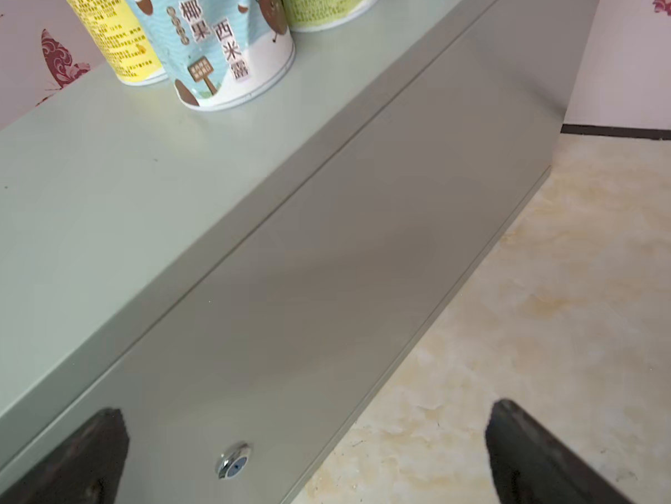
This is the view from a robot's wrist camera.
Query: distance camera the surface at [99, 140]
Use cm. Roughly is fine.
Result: 20 cm
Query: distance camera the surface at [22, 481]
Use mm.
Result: 70 mm
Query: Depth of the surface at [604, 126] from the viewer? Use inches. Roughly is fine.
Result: 23 in
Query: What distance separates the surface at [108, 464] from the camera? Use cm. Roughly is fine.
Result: 9 cm
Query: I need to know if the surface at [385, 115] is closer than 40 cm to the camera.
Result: yep
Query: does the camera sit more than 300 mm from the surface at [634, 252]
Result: yep
